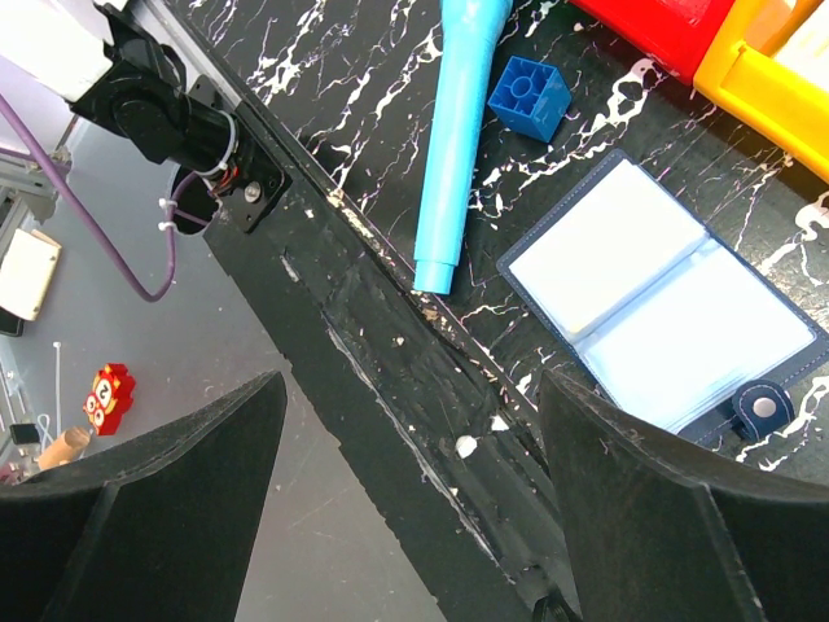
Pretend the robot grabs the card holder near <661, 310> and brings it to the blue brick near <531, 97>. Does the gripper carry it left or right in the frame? left
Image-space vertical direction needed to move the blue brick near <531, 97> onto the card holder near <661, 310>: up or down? down
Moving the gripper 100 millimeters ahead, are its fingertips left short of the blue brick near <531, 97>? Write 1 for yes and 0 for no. 1
